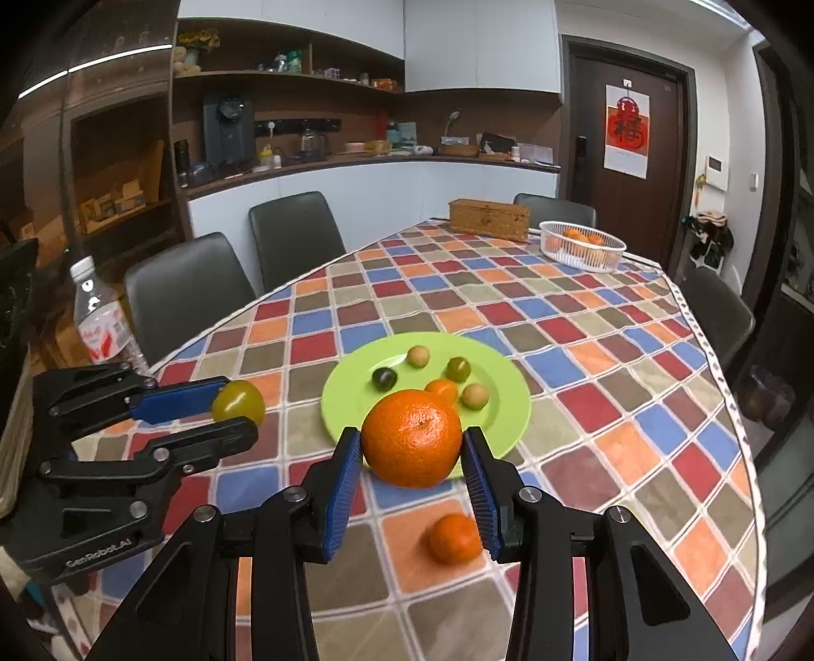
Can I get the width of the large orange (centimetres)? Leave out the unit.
3.7
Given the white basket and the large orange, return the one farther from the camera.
white basket
